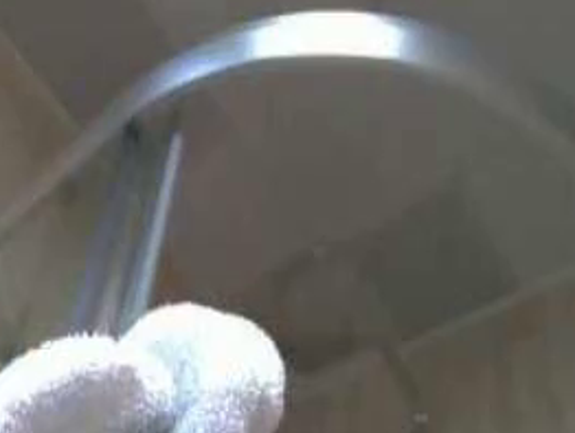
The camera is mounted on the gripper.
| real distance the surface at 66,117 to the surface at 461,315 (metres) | 0.9 |
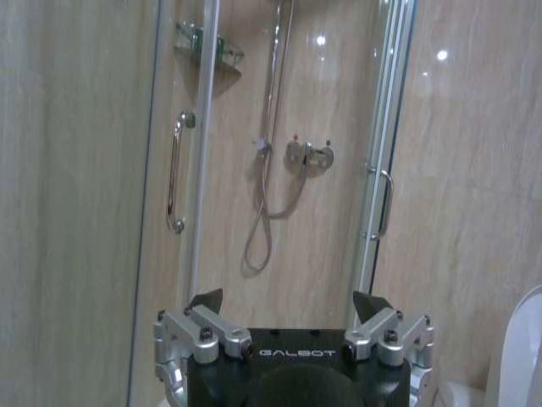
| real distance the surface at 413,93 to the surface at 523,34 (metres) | 0.4 |
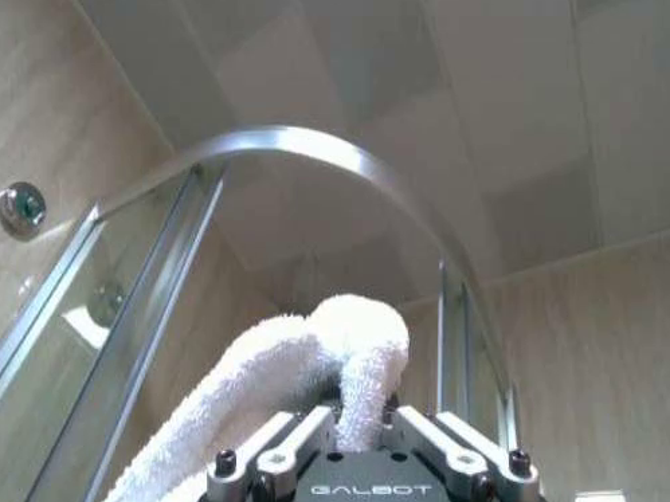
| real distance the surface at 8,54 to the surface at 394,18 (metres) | 0.9 |
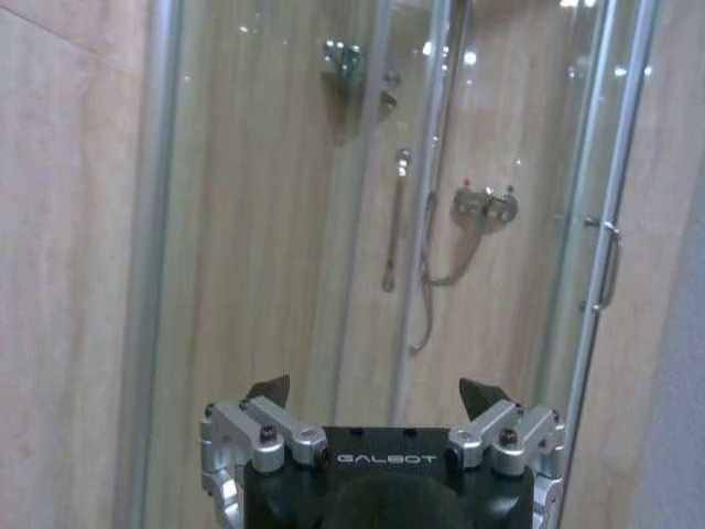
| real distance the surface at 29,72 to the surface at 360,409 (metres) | 1.1 |
